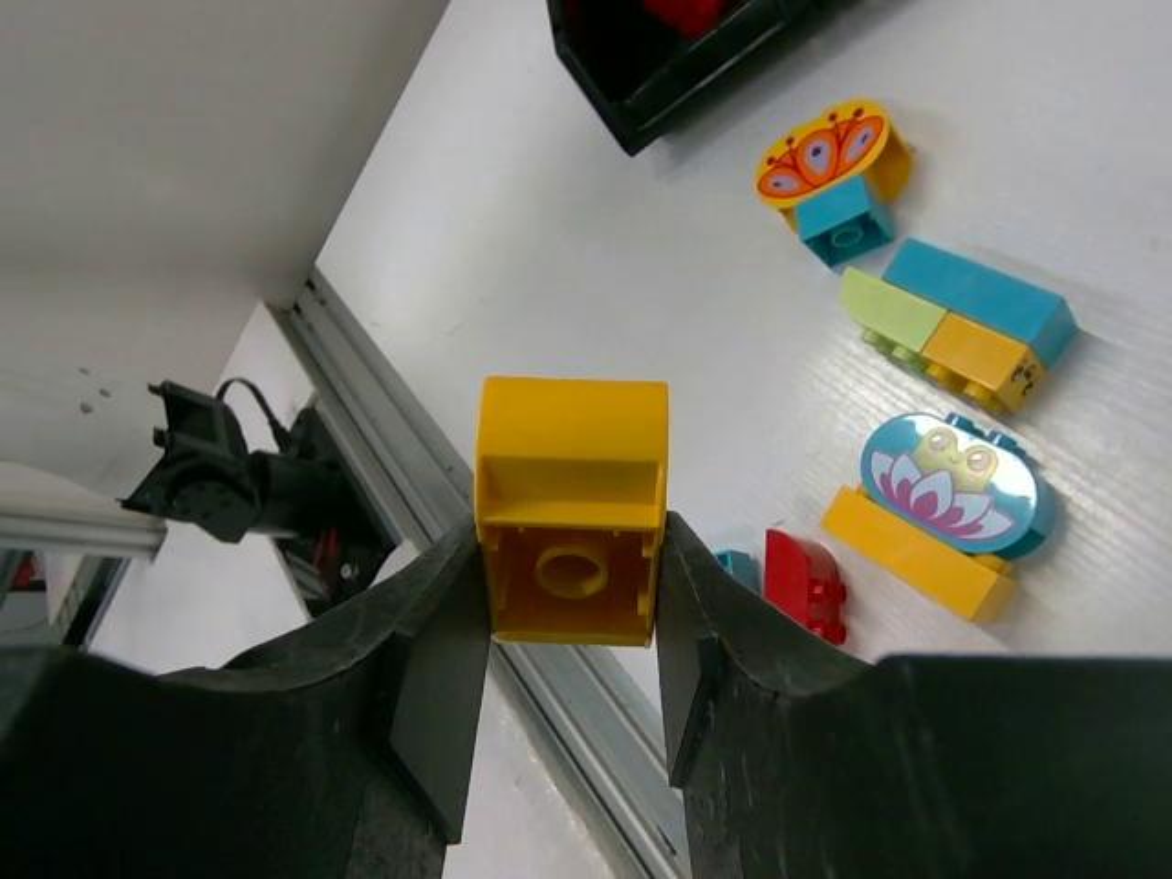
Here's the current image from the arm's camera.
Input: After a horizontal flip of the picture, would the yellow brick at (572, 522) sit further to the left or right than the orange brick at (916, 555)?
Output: Right
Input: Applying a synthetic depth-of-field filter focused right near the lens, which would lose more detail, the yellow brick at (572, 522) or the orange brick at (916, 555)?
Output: The orange brick
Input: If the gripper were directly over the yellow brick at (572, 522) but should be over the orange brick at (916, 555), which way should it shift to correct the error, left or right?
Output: Right
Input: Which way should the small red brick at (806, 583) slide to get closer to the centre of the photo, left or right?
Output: Left
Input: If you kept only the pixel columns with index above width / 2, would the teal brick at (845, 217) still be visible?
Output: Yes
